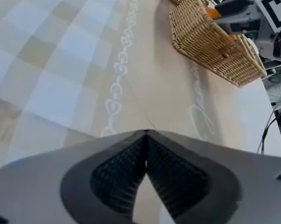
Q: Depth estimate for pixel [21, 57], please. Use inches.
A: 4.5 inches
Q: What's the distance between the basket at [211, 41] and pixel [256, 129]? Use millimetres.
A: 312 millimetres
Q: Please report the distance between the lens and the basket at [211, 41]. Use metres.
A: 0.233 metres
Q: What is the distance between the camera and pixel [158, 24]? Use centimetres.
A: 25.9 centimetres
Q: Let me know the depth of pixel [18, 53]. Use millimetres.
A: 114 millimetres
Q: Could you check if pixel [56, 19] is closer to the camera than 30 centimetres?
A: yes
